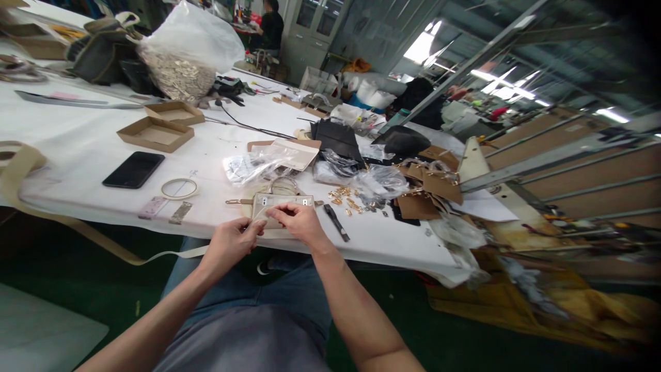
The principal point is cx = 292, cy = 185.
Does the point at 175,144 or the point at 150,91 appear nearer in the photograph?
the point at 175,144

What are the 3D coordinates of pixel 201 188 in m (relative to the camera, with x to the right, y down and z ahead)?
(-0.274, 0.012, 0.484)

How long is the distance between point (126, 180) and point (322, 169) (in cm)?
59.9

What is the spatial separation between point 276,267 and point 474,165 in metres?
1.220

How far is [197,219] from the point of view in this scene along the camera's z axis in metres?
0.418

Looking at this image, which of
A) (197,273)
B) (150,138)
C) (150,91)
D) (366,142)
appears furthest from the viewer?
(366,142)

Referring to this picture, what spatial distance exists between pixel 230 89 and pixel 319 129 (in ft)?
2.084

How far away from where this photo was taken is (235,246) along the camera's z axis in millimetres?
287

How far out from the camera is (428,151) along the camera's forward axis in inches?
48.24

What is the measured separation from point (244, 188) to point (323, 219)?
28.8 centimetres

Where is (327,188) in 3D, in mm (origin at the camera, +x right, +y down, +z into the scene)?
(139, 14, 621)

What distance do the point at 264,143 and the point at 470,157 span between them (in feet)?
3.518

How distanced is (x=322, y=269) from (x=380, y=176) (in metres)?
0.471

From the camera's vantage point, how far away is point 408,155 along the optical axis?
86.9 cm

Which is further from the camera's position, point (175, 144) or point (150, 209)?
point (175, 144)

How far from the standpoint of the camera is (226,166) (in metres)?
0.526

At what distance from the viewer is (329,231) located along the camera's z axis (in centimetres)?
50.7

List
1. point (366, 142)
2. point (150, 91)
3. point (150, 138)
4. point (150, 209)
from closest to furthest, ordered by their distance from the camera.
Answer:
point (150, 209) < point (150, 138) < point (150, 91) < point (366, 142)

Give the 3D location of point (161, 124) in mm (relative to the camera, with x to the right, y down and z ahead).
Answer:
(-479, -297, 589)

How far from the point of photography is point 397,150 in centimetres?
88.2

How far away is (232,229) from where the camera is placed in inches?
12.07

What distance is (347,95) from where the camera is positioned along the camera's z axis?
10.325ft
